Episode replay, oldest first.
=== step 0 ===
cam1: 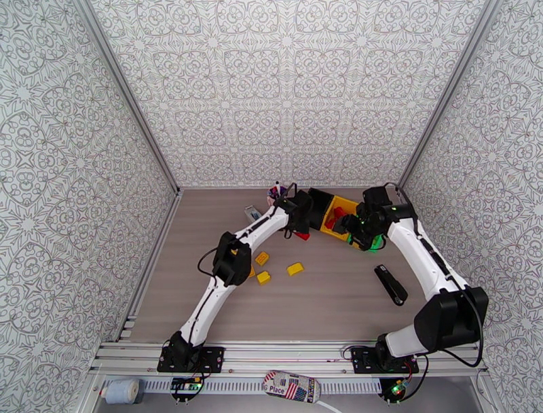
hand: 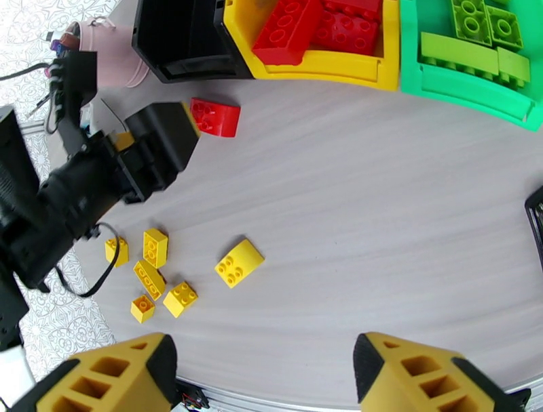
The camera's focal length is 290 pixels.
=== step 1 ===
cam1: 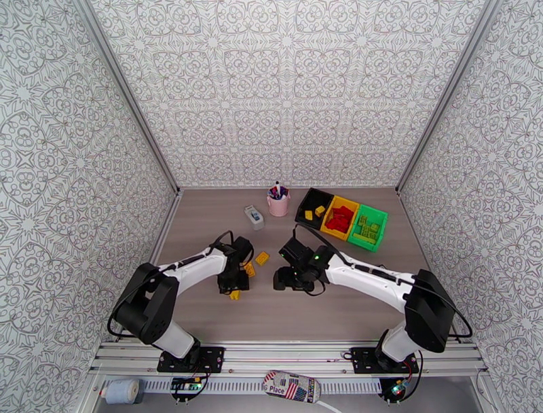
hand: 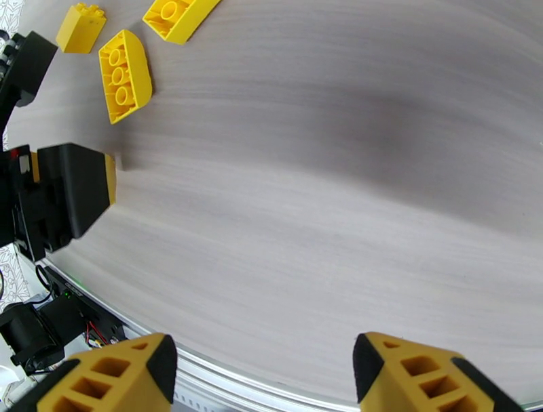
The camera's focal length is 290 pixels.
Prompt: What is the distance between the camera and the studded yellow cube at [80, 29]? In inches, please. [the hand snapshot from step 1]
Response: The camera sees the studded yellow cube at [80, 29] at a depth of 6.2 in.

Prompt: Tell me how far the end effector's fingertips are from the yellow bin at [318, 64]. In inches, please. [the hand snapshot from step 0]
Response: The yellow bin at [318, 64] sits 7.2 in from the gripper's fingertips.

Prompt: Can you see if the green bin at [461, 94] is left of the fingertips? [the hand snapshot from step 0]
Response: no

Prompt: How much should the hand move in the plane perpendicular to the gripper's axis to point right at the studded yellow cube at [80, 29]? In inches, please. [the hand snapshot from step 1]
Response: To point right at the studded yellow cube at [80, 29], I need to shift 6.4 in left and 5.8 in up.

